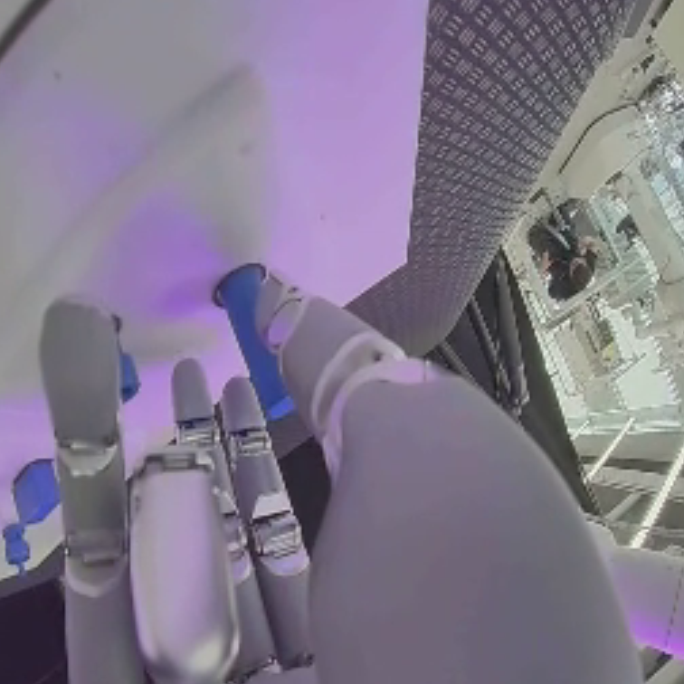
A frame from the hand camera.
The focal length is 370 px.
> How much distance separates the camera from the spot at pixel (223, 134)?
8.9 cm.
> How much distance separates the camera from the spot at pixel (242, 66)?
7.7 cm.
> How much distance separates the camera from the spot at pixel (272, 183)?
11.4 cm.
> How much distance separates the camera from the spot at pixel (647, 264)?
251.6 cm.
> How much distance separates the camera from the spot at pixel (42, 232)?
6.8 cm.
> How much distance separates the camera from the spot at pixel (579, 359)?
313.3 cm.
